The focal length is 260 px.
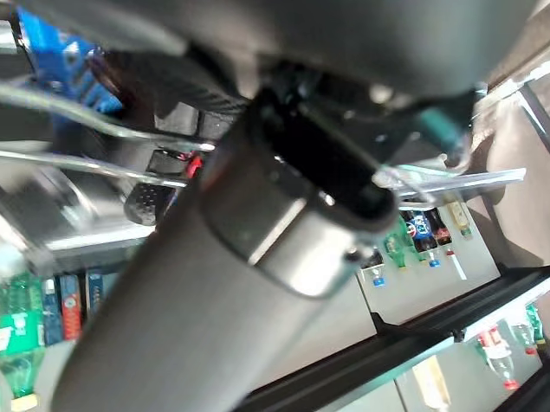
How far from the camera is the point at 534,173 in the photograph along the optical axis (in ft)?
3.97

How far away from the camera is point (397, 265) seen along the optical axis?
3.280ft

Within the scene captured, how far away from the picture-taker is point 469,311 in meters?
0.77

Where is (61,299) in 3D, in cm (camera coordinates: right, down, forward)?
(-46.7, 20.3, 55.3)

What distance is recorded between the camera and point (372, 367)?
0.60 meters

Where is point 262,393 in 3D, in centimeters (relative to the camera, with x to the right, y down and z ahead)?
(-3.0, 45.8, 60.9)

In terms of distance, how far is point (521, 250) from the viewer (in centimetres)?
129.1

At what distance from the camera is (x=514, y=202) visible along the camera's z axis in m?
1.29

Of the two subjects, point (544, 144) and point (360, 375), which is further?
point (544, 144)

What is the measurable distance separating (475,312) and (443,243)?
427 millimetres

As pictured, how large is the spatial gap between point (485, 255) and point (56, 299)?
5.249 feet

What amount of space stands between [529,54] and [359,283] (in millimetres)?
1150

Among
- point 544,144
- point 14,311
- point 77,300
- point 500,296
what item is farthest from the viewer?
point 544,144

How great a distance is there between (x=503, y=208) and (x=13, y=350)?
187.6 centimetres

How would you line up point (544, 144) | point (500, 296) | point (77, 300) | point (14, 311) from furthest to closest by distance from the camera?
point (544, 144), point (500, 296), point (77, 300), point (14, 311)

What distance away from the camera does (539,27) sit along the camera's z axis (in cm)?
98.7

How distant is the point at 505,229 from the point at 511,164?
13.52 inches

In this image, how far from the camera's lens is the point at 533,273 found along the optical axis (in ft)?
3.15

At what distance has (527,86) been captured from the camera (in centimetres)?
117.0

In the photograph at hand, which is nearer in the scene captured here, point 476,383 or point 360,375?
point 360,375

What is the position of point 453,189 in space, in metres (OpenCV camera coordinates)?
(0.613, -0.057, 0.890)

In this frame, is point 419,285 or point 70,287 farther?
point 419,285

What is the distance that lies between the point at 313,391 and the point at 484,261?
3.585ft
